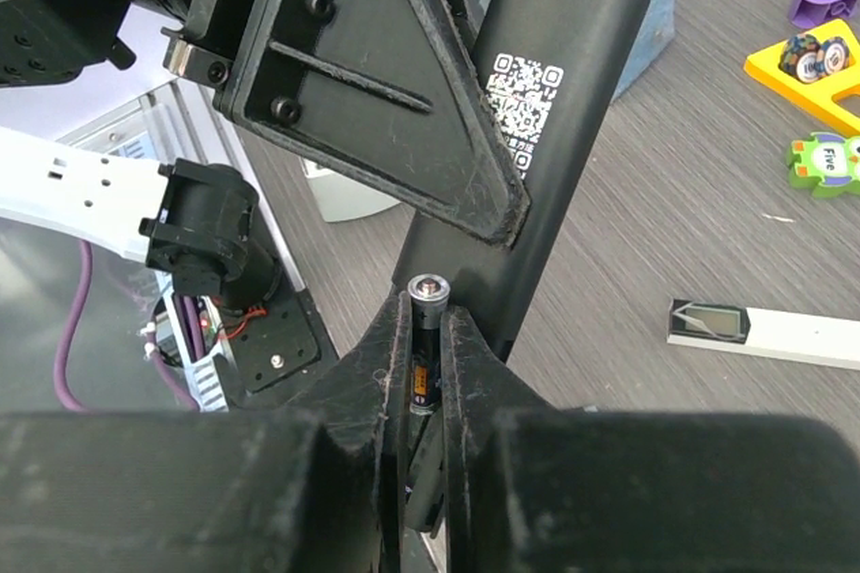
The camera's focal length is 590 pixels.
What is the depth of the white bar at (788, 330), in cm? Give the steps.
Real size ≈ 3.3 cm
Edges: (785, 359), (791, 314)
Size in the image = sqrt((791 - 785)^2 + (359 - 314)^2) = 45 px
Depth = focal length * real size / size in the image = 590 * 3.3 / 45 = 43.3 cm
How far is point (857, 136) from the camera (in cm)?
49.4
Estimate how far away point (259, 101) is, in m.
0.160
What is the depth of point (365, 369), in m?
0.096
